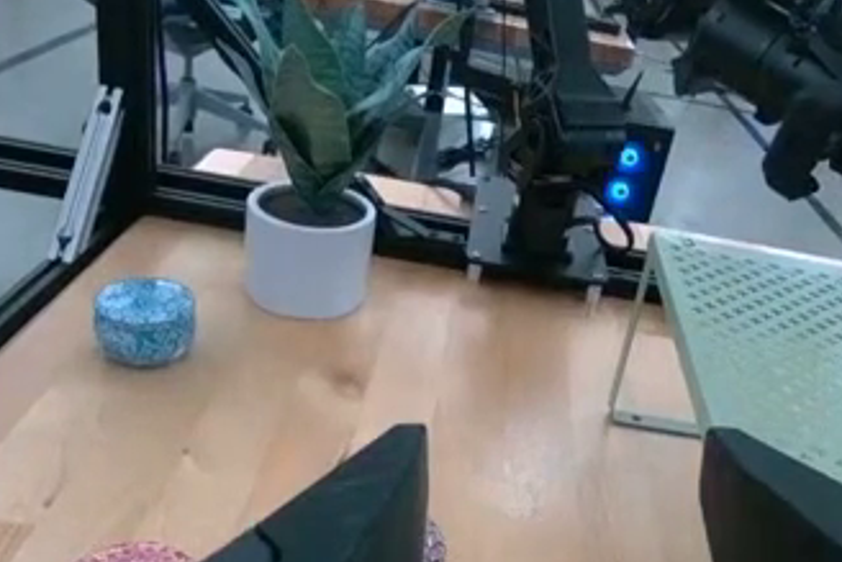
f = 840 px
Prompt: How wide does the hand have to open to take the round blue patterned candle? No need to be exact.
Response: I'd say 6 centimetres.

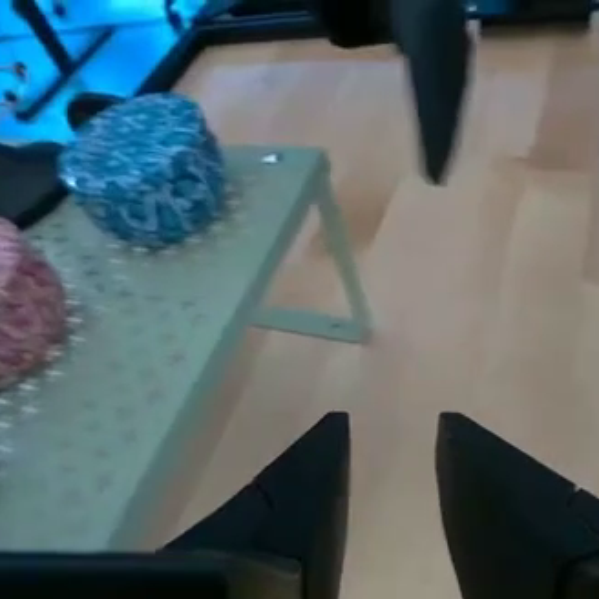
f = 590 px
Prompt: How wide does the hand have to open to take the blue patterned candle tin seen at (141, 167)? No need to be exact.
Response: I'd say 6 centimetres.

